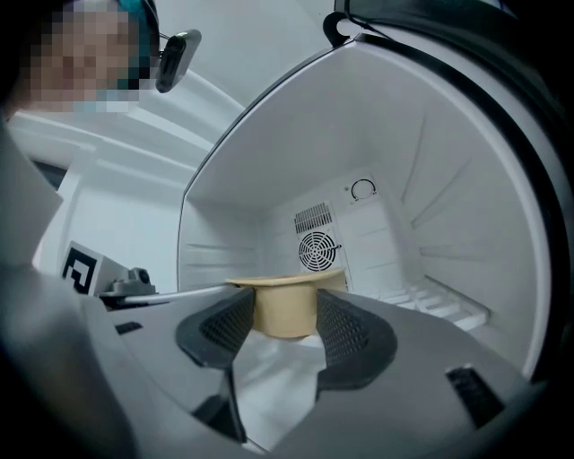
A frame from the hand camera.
Input: Kindly provide the distance between the surface at (x=258, y=340) and the surface at (x=331, y=346). (in centimeters)
Output: 28.0
Input: Guess how far the surface at (x=331, y=346) is from the lens. (in centimeters)
Output: 8.2
Input: Find the distance between the surface at (x=250, y=105) and the camera. (in centimeters)
Output: 13.5
Input: Straight-line distance, the surface at (x=281, y=177) to the surface at (x=337, y=324) (centimeters)?
Output: 24.2
Input: Answer this for the image: the surface at (x=337, y=324) closer to the camera than the surface at (x=280, y=245)?
Output: yes
Input: How far does the camera sit from the surface at (x=281, y=177) (centimeters)?
Output: 25.1
